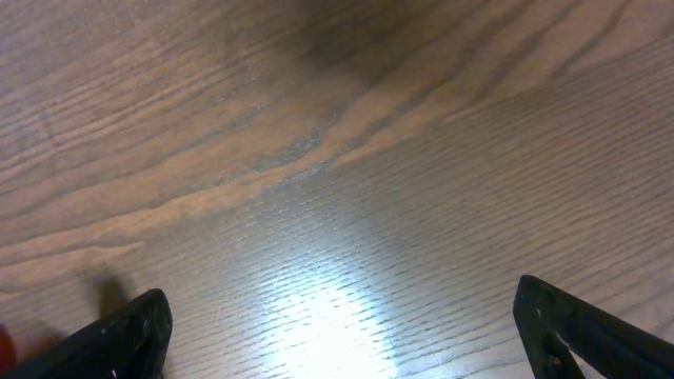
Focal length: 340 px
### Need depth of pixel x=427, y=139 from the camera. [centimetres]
21.2 cm

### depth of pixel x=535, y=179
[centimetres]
21.0 cm

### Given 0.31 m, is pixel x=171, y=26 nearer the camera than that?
Yes

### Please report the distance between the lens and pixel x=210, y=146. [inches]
8.7 in

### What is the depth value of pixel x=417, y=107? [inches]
8.3 in

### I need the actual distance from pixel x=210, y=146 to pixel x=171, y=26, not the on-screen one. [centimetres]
7.9 cm

